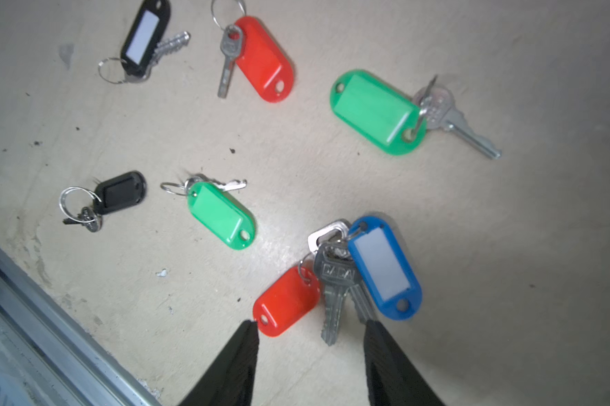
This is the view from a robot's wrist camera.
Which direction, left or right, would the green-tagged key at column 387, row 118 need to go to end up on the other side of the red-tagged key at column 262, row 62 as seen by the camera?
Answer:
left
Which side of the green-tagged key at column 387, row 118 needs a block so the silver key at column 232, row 36 can't slide sideways into it, right or left, from the camera's view?
Answer:
left
Which direction, right or left, in the camera's frame, would you tell someone to slide the gripper so it sits level with the silver key at column 232, row 36 side to side?
Answer:
left
